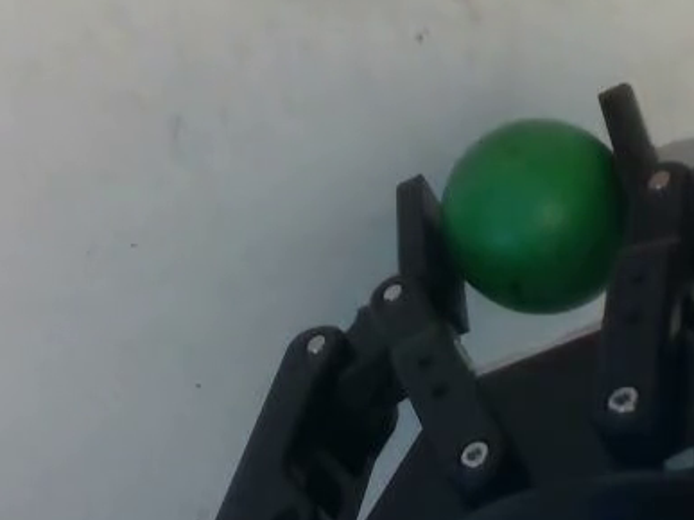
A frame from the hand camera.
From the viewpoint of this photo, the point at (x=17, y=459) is 43 centimeters away.
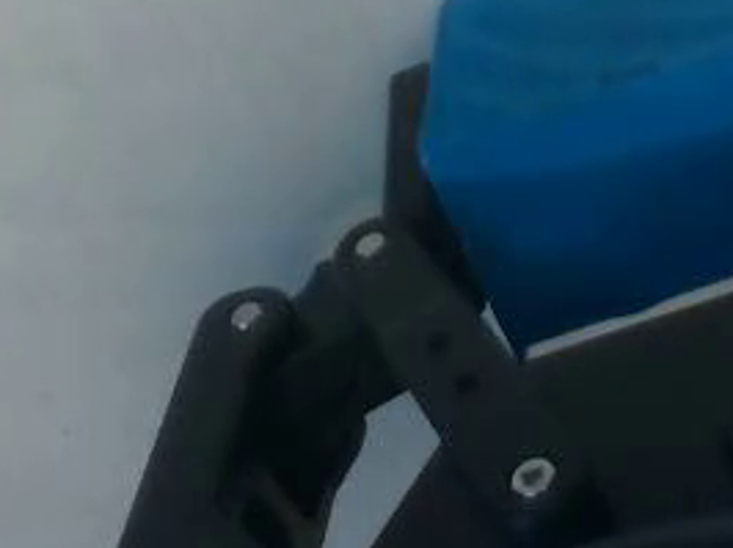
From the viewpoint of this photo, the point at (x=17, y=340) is 32 centimeters away.
